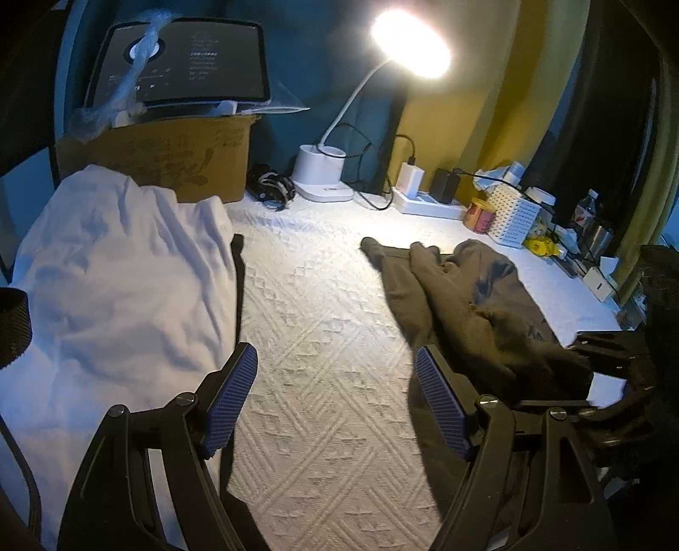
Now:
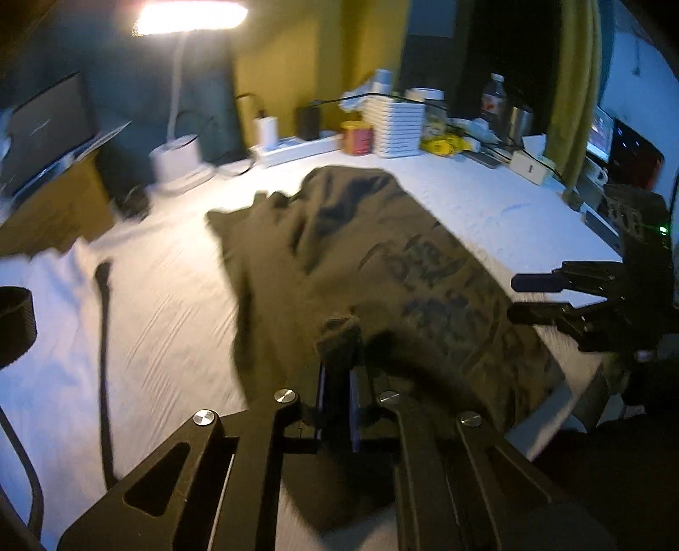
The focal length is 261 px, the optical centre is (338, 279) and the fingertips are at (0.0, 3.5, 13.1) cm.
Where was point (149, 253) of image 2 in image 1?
[298, 250]
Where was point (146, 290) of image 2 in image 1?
[299, 289]
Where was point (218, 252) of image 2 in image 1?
[379, 283]
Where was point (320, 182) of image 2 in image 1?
[474, 255]
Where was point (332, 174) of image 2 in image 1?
[481, 251]
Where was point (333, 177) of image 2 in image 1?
[482, 254]
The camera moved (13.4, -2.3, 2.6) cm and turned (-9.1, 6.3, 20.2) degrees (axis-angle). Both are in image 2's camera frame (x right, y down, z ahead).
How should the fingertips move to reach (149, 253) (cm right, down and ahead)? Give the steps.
Same point in image 1: (298, 250)
Lens distortion: too large to triangulate
Depth ≈ 25.3 cm
Right of the camera ≈ -22.7 cm
Down from the camera ≈ -3.1 cm
Offset = (right, down, depth) - fingertips = (-22.7, -3.1, 25.3) - (0.0, 3.5, 13.1) = (-22.7, -6.6, 12.2) cm
Between the fingers? no
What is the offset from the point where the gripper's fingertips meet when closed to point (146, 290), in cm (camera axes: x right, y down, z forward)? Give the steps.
Same point in image 1: (299, 289)
Lens distortion: too large to triangulate
Depth ≈ 21.6 cm
Right of the camera ≈ -19.9 cm
Down from the camera ≈ 1.2 cm
Offset = (right, down, depth) - fingertips = (-19.9, 1.2, 21.6) - (0.0, 3.5, 13.1) = (-19.9, -2.3, 8.5) cm
Between the fingers? no
